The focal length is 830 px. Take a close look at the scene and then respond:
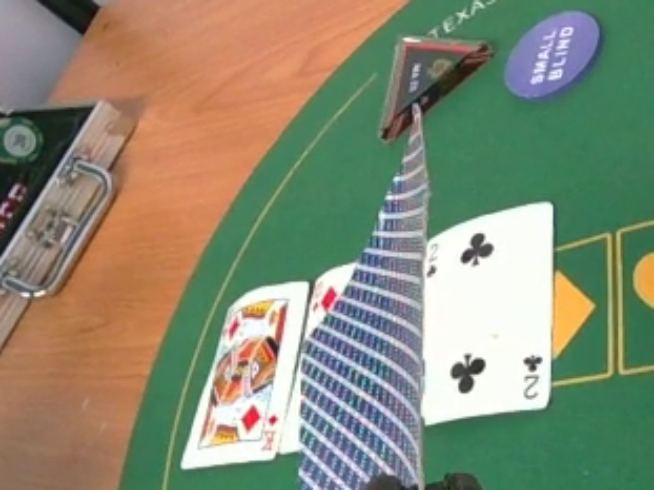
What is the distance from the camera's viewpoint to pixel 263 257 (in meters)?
0.432

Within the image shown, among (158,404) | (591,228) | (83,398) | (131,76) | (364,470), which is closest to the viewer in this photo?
(364,470)

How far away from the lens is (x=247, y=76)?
0.563 metres

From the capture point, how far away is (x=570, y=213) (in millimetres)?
303

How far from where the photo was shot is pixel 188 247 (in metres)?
0.497

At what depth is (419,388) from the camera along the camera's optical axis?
0.350 feet

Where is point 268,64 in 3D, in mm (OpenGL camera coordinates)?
(-38, 120, -552)

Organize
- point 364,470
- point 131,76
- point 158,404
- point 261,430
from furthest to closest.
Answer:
point 131,76, point 158,404, point 261,430, point 364,470

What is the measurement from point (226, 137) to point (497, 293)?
278 millimetres

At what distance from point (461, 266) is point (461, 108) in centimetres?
9.2

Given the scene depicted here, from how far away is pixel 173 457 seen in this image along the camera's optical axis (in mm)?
398

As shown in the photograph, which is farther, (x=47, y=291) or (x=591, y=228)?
(x=47, y=291)

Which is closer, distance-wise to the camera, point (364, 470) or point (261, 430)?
point (364, 470)

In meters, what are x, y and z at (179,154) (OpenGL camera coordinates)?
(-0.098, 0.061, -0.570)

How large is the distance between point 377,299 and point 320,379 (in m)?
0.026

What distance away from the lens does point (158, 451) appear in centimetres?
40.9

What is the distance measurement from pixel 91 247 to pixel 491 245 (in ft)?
1.159

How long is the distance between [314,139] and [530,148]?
0.501ft

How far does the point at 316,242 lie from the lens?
406 millimetres

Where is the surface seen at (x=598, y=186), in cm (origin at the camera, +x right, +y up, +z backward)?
(10.2, 2.2, -30.0)

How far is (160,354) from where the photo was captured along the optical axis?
0.453 meters

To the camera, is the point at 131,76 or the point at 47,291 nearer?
the point at 47,291

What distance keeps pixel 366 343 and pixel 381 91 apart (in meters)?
0.321
